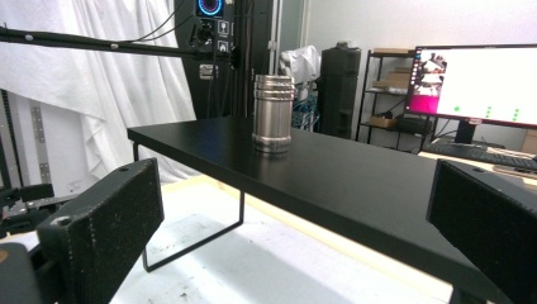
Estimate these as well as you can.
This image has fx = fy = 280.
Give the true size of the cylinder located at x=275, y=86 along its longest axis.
Around 7.7 cm.
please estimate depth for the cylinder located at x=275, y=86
Around 27.2 cm.
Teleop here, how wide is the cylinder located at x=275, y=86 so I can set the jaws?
Around 3.8 cm.
